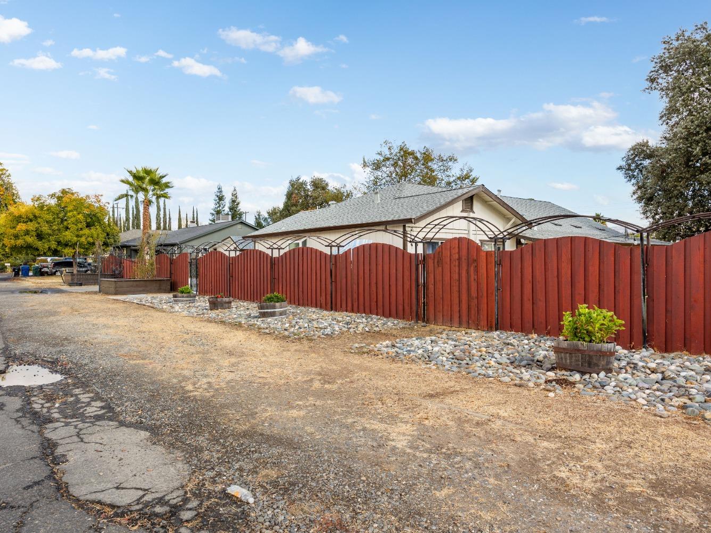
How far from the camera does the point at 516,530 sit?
8.66 ft

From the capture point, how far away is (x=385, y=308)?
11972 mm

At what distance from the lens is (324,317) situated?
11884 millimetres

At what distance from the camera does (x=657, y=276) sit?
7.25 meters

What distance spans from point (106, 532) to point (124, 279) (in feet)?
69.8

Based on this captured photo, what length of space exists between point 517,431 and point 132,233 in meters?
71.3

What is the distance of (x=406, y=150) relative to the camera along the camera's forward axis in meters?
42.3

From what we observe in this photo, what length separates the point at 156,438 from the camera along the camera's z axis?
3933 millimetres

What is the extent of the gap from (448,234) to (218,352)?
38.6 feet

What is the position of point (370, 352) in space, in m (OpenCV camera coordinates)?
(0.27, 1.50, 7.96)

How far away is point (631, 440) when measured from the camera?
4014mm

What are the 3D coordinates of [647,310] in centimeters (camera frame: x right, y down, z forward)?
(460, 69, 733)

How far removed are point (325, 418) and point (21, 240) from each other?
4020 cm

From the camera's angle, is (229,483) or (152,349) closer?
(229,483)

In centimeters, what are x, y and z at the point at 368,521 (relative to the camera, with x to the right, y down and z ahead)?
(7, 151, 270)

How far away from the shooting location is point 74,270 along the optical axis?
94.3 ft

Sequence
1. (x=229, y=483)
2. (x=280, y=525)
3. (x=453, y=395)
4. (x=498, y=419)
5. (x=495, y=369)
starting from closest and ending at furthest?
(x=280, y=525) < (x=229, y=483) < (x=498, y=419) < (x=453, y=395) < (x=495, y=369)

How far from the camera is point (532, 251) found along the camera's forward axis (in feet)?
29.3

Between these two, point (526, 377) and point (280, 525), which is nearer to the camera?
point (280, 525)

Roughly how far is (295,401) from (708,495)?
3601 millimetres

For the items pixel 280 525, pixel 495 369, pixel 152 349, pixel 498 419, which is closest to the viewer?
pixel 280 525

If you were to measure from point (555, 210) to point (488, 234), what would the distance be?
10.1 m
